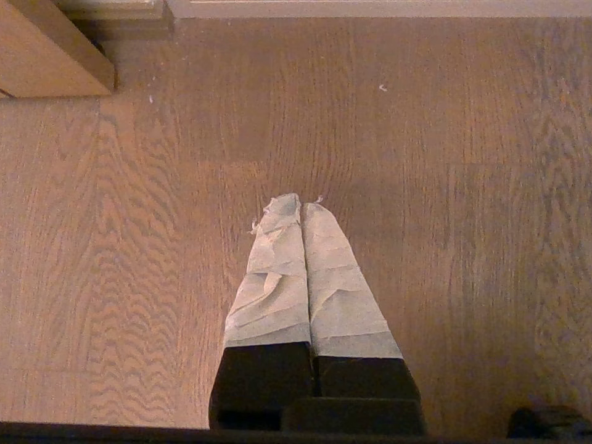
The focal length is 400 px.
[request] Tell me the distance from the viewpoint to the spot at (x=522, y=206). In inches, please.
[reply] 25.4 in.
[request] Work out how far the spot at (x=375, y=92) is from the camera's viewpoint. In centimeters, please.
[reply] 64.3 cm.
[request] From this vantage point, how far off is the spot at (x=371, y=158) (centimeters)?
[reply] 63.7 cm.
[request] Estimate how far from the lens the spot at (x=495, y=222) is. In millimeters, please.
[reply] 641 mm.
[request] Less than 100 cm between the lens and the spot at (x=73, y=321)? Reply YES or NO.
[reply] YES.
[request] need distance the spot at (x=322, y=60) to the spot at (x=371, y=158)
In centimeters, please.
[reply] 17.6 cm.
